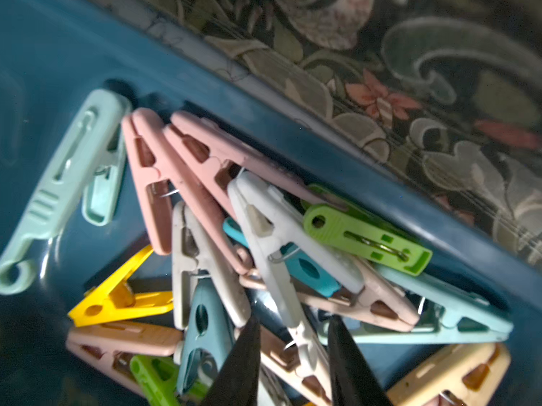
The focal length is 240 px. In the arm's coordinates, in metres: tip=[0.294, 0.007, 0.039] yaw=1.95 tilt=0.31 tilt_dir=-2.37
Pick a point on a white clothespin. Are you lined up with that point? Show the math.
White clothespin: at (280, 236)
Going straight down, the gripper lands at: (295, 314)
Error right in the picture ≈ -0.006 m
Error up in the picture ≈ 0.034 m
Picture right, in the arm's axes = (cos(yaw), sin(yaw)) = (cos(1.95), sin(1.95)) = (-0.370, 0.929)
Picture up, in the arm's axes = (-sin(yaw), cos(yaw)) = (-0.929, -0.370)
Move = error right × picture right + error up × picture up = -0.006 × (-0.370, 0.929) + 0.034 × (-0.929, -0.370) = (-0.029, -0.018) m
Goal = tip + move = (0.294, 0.007) + (-0.029, -0.018) = (0.265, -0.011) m
Distance to move = √((-0.029)² + (-0.018)²) = 0.034 m
Lined up (within 0.02 m)? 0.034 ≥ 0.02, so no
